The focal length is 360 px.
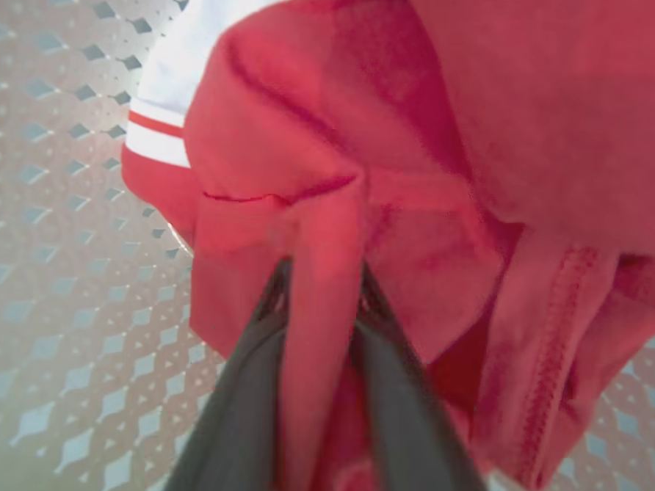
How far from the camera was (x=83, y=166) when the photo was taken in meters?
0.128

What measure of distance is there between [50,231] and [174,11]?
0.310ft

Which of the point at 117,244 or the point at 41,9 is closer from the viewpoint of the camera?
the point at 41,9

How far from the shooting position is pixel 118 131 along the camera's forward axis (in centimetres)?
14.0

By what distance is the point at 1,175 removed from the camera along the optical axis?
10.2 centimetres

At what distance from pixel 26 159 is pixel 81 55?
38mm

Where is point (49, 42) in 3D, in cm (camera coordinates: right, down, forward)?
(-8.1, -5.9, 10.1)

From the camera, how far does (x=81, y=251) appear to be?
4.91 inches

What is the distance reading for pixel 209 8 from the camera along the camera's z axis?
0.142 metres

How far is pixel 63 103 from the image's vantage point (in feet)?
0.375

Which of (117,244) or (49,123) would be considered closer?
(49,123)

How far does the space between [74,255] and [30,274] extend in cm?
1.5

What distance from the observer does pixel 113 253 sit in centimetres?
13.5

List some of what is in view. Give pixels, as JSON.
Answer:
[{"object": "red clothing", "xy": [524, 135]}]

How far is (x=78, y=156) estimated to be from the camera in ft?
0.414

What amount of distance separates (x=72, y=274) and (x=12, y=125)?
49 mm

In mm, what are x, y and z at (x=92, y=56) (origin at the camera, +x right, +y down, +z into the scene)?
(-78, -63, 116)
